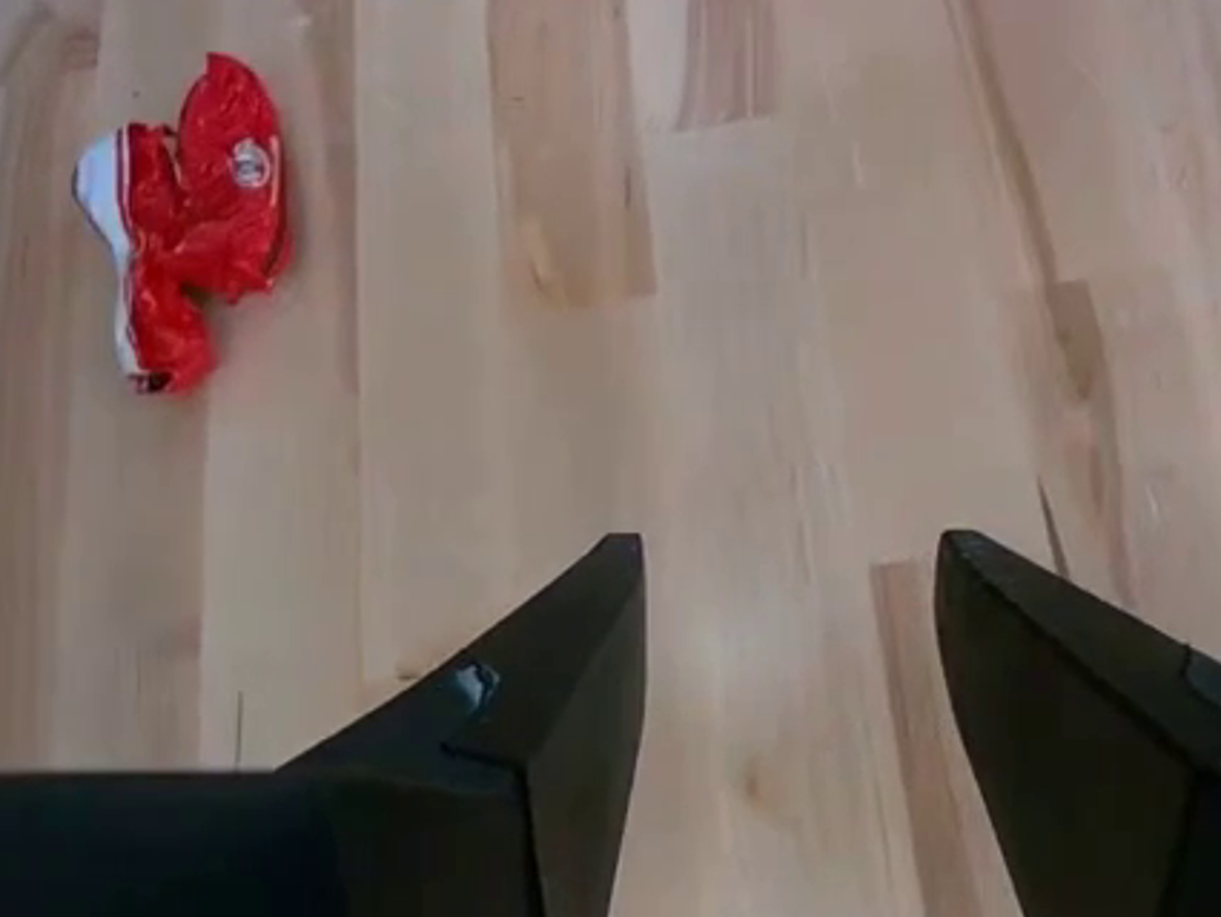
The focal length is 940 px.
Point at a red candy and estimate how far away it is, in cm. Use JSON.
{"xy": [179, 190], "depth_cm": 26.3}
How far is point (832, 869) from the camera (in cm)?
20.9
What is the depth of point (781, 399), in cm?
24.0
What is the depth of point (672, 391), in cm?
24.4
